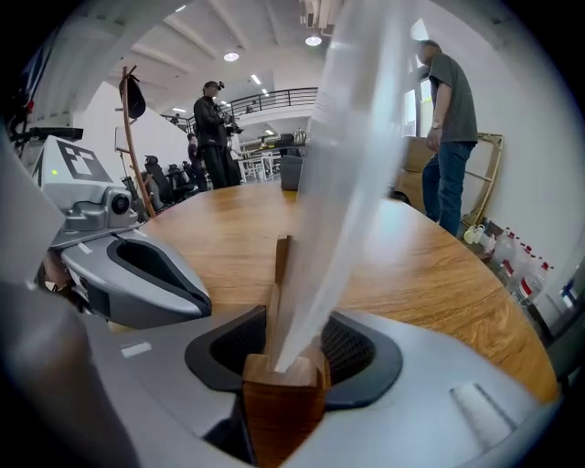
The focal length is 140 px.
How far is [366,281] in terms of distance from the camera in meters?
0.133

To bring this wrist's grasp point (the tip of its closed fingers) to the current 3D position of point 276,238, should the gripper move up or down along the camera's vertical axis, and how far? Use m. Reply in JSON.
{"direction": "up", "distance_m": 0.052}

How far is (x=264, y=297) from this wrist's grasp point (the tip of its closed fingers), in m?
0.034

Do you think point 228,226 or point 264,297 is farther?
point 228,226

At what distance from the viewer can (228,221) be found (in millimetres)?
307

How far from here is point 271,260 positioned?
0.177 metres

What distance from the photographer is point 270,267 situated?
165 mm

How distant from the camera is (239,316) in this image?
0.080 meters

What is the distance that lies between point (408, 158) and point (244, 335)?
233.9 centimetres

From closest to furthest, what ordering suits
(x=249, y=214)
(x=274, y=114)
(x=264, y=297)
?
(x=264, y=297) < (x=249, y=214) < (x=274, y=114)

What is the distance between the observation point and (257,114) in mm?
4026

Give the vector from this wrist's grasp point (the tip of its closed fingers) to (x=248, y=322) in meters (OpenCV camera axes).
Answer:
(-0.022, 0.001, -0.029)

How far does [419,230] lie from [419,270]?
121mm

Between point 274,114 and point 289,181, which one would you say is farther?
point 274,114

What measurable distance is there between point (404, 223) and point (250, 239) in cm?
29.6

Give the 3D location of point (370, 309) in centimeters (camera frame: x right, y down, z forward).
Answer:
(6.9, 6.4, 10.6)

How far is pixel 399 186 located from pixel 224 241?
238.7 cm

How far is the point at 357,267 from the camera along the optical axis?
0.151 metres

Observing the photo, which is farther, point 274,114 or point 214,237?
point 274,114

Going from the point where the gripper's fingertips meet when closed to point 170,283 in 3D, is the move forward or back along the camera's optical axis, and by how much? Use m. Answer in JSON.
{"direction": "back", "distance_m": 0.025}

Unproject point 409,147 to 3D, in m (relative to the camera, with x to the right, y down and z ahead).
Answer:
(1.535, -1.185, 1.300)

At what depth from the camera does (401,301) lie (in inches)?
4.16

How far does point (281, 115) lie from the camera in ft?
13.249

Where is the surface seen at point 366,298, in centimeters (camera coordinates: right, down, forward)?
(7.0, 5.8, 11.6)

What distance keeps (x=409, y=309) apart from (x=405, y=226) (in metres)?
0.187

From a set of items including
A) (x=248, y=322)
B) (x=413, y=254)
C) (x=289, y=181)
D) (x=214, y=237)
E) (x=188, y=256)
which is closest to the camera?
(x=248, y=322)

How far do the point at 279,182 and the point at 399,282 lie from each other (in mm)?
694
